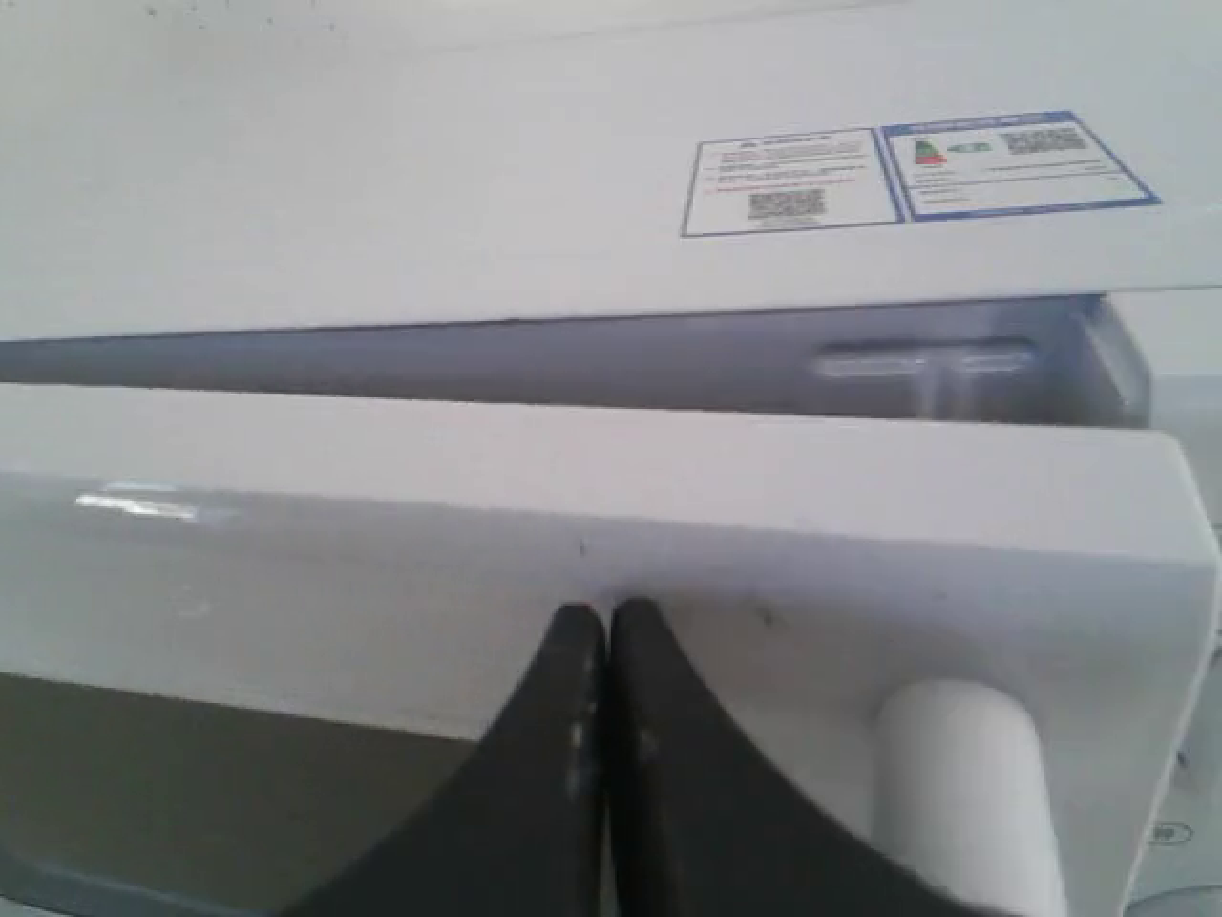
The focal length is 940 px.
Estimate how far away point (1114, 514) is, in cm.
10.8
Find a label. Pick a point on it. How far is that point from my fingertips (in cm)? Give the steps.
Where the fingertips would meet: pixel (602, 668), depth ~ 12.0 cm
Label: pixel (825, 180), depth ~ 22.0 cm
Forward = object depth - fingertip depth = 22.0 - 12.0 = 10.0 cm
Right of the fingertips ~ 5.1 cm
Down from the fingertips ~ -8.7 cm
Distance = sqrt(forward**2 + right**2 + down**2) = sqrt(10.0**2 + 5.1**2 + (-8.7)**2) = 14.2 cm
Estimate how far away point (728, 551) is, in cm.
11.4
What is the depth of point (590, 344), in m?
0.18
